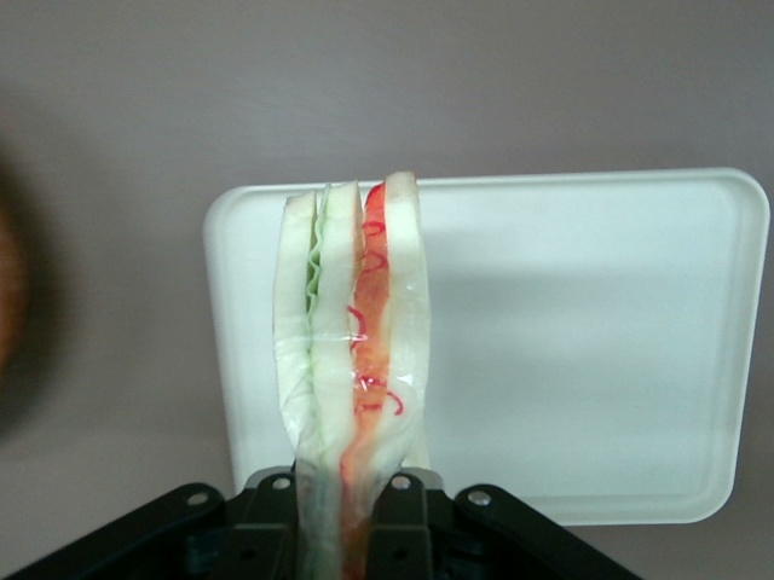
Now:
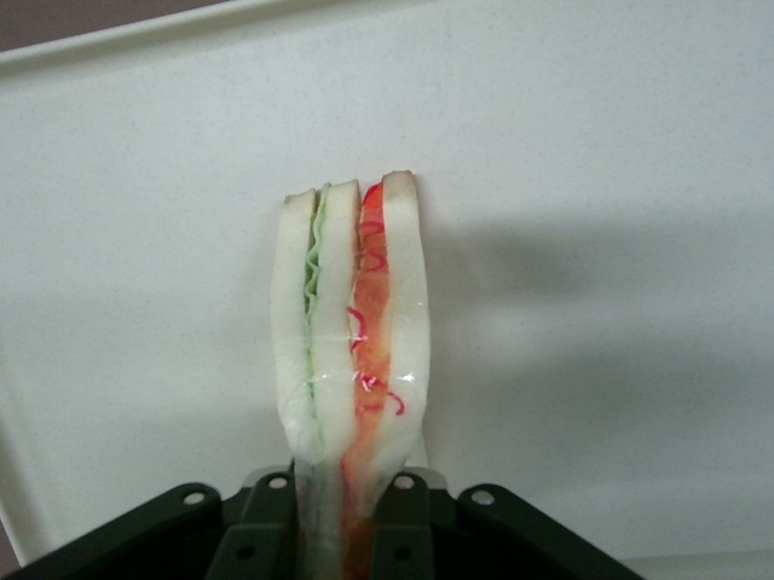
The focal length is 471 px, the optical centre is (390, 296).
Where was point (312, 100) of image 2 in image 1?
[470, 226]
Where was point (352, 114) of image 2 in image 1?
[490, 236]
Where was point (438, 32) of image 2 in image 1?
[542, 203]
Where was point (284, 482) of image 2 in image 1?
on the gripper
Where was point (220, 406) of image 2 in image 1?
hidden
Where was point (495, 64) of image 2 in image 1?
[567, 222]
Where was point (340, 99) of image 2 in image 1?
[485, 227]
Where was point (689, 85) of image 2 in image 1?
[660, 246]
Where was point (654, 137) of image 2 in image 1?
[641, 268]
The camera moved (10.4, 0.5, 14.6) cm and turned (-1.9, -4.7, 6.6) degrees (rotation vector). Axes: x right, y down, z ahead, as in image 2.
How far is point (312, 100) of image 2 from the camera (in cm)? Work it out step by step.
In image 1: (470, 226)
Lens distortion: small
Without the rotation = (470, 226) rotated by (1.9, 4.7, -6.6) degrees = (501, 197)
Parallax in x = 501 - 312 = 189 px
Pixels from centre = 501 - 390 = 111 px
Depth = (focal length * move right - pixels from centre * move ahead) / parallax = (471 * 10.4 - 111 * 14.6) / 189 = (4898.4 - 1620.6) / 189 = 3277.8 / 189 = 17.3 cm
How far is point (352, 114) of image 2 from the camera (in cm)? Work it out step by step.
In image 1: (490, 236)
Lens distortion: small
Without the rotation = (490, 236) rotated by (1.9, 4.7, -6.6) degrees = (523, 205)
Parallax in x = 523 - 352 = 171 px
Pixels from centre = 523 - 390 = 133 px
Depth = (focal length * move right - pixels from centre * move ahead) / parallax = (471 * 10.4 - 133 * 14.6) / 171 = (4898.4 - 1941.8) / 171 = 2956.6 / 171 = 17.3 cm
